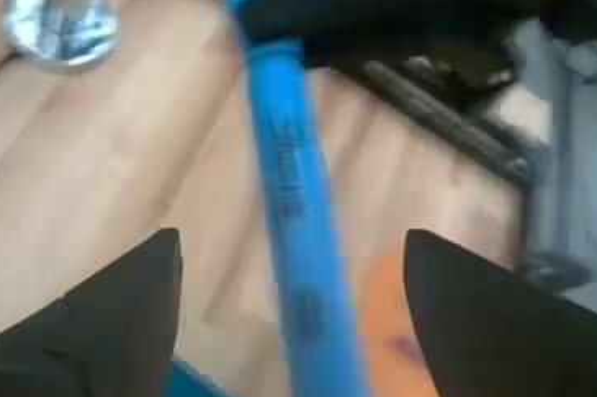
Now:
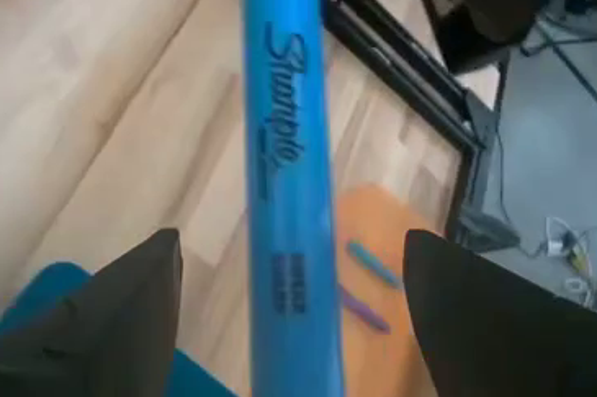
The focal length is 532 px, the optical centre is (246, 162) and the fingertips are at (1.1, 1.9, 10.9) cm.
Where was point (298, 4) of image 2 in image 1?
[290, 95]
